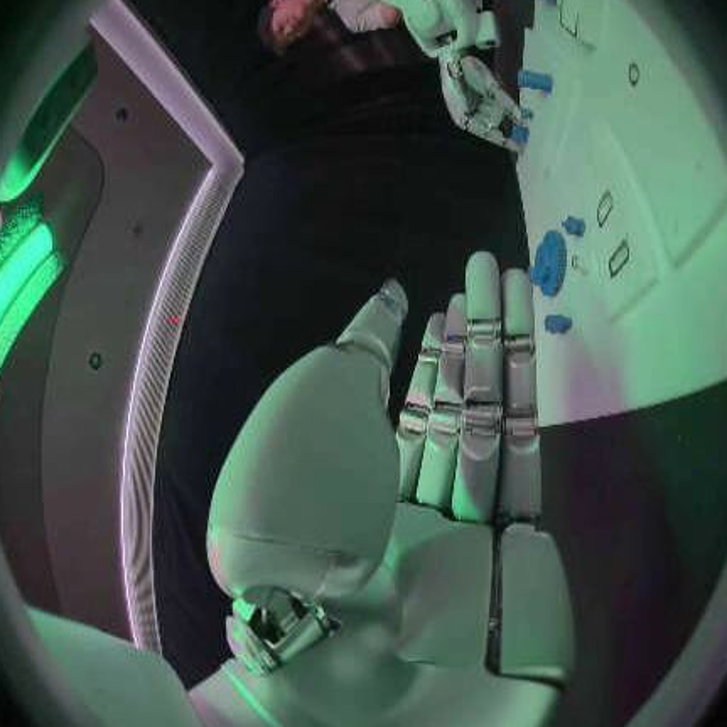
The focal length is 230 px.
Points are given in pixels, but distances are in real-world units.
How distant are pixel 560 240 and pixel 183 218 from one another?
1711 millimetres

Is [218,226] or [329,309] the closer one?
[329,309]

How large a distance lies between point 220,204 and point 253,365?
106.7 cm

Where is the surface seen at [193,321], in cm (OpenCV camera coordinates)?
(-89.4, -17.9, 100.4)

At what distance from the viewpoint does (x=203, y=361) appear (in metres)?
0.912

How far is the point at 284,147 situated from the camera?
1188mm

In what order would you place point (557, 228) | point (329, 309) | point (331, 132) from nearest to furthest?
point (557, 228) → point (329, 309) → point (331, 132)

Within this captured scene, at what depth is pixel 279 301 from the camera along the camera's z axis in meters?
0.857

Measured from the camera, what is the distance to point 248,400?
31.01 inches

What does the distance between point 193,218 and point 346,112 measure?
1055 millimetres

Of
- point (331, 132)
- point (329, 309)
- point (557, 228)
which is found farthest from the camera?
point (331, 132)

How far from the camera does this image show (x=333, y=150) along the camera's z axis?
1.024m

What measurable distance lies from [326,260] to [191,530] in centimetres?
110.8

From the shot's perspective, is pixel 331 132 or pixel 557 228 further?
pixel 331 132

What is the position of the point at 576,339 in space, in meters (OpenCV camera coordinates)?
(0.203, -0.019, 0.161)

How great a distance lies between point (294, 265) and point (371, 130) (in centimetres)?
76.3

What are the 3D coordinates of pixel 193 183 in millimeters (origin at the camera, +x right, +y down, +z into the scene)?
(-1147, -966, 1104)

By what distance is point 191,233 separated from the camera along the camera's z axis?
107.7cm

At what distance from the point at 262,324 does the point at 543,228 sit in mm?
896

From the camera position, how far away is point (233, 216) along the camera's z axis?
3.738 feet

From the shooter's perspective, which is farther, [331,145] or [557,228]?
[331,145]

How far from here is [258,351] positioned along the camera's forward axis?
0.828 m

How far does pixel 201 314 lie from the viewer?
994 mm
